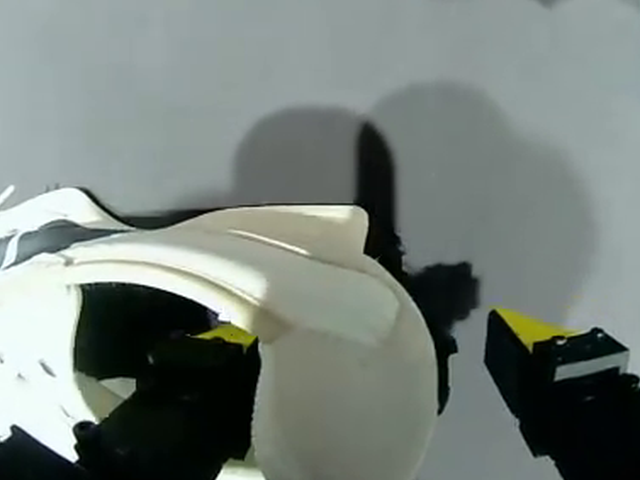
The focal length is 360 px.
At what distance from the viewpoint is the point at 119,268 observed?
0.284ft

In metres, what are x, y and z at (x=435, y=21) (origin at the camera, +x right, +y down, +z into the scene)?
(0.051, -0.101, 0.138)

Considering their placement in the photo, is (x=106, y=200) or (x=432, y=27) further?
(x=106, y=200)

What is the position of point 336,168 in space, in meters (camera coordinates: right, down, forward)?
(0.007, -0.031, 0.154)

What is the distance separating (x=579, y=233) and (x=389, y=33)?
0.14 meters

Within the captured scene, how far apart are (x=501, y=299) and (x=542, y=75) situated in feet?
0.37

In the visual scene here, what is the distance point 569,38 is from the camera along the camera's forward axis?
0.13 m

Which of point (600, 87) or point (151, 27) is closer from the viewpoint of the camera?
point (600, 87)

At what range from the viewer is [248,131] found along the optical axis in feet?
0.51

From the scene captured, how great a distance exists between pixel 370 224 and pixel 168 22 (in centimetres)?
14.7

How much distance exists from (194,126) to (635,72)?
9.47 inches

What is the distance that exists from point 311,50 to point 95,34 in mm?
137

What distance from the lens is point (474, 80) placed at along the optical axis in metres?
0.14

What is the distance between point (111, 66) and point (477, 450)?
296 mm

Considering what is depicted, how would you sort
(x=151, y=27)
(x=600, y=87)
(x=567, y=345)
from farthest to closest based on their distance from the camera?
(x=151, y=27) → (x=600, y=87) → (x=567, y=345)

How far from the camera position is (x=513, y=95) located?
13.9 cm

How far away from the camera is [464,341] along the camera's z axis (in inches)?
6.27

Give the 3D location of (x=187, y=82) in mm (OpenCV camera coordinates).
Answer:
(-68, -73, 156)

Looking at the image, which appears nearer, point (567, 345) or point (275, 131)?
point (567, 345)

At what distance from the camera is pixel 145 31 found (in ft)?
0.51

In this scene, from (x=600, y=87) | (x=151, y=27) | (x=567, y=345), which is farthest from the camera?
(x=151, y=27)

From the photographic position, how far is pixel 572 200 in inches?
5.64

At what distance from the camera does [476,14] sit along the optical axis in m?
0.14
